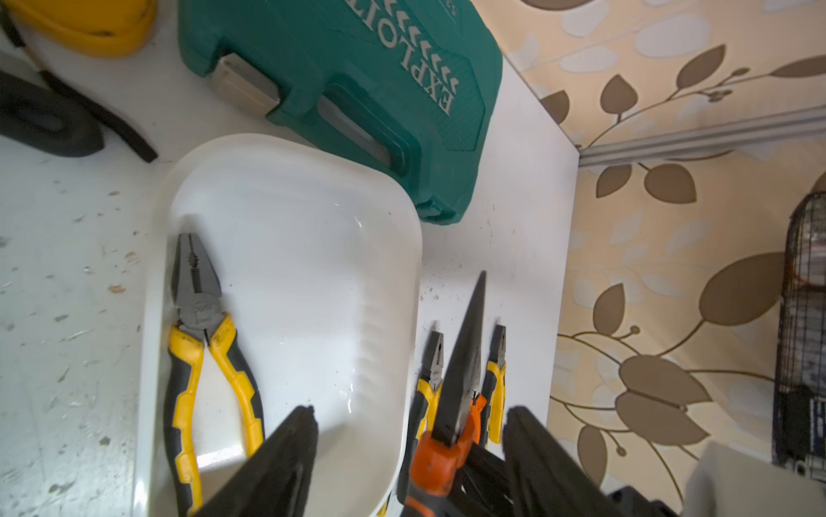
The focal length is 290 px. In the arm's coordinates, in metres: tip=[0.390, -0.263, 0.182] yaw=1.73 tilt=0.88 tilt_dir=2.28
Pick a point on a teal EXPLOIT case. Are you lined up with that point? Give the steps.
Teal EXPLOIT case: at (357, 89)
Spot straight below the gripper: (252, 322)
Error right in the picture ≈ 0.058 m
Error up in the picture ≈ 0.156 m
Picture right, in the arm's axes = (cos(yaw), sin(yaw)) = (cos(1.73), sin(1.73)) = (-0.159, 0.987)
Picture up, in the arm's axes = (-sin(yaw), cos(yaw)) = (-0.987, -0.159)
Move = error right · picture right + error up · picture up = 0.058 · (-0.159, 0.987) + 0.156 · (-0.987, -0.159) = (-0.163, 0.032) m
Target = tip + move = (0.390, -0.263) + (-0.163, 0.032) = (0.227, -0.231) m
Distance to move = √((-0.163)² + 0.032²) = 0.166 m
Lined up (within 0.02 m)? 0.166 ≥ 0.02, so no
